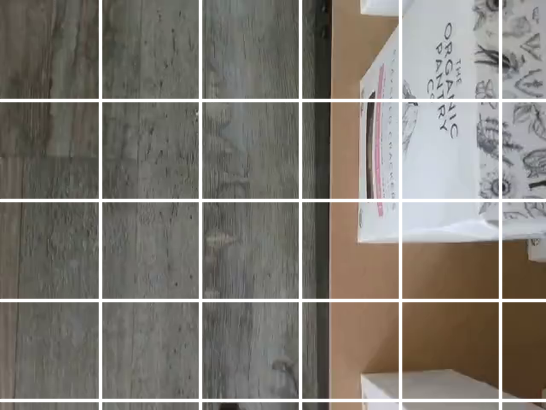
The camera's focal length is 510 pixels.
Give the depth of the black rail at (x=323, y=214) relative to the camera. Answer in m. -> 0.430 meters
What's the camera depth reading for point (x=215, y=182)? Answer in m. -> 0.429 meters
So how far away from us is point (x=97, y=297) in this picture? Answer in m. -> 0.413 meters
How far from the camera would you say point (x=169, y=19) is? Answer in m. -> 0.438 meters
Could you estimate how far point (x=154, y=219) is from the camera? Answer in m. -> 0.423 meters
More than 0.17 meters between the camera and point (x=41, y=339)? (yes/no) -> Yes
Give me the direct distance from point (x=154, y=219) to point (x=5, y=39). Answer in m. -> 0.193 meters
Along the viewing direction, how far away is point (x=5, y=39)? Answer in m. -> 0.427 meters
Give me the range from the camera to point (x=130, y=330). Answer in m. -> 0.413 meters
